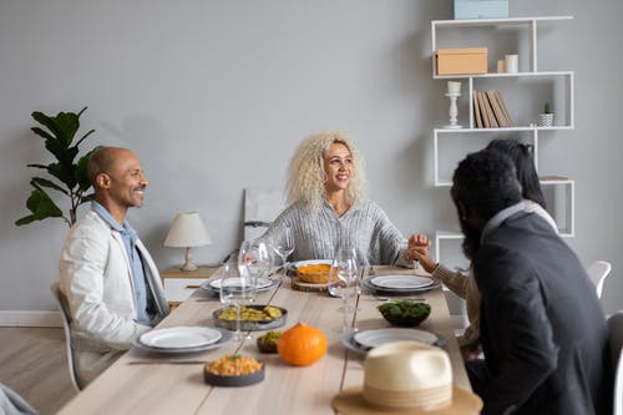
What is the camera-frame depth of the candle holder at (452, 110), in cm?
516.8
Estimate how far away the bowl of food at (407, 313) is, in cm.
240.8
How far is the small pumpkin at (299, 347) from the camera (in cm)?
203.3
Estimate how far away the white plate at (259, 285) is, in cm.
302.7
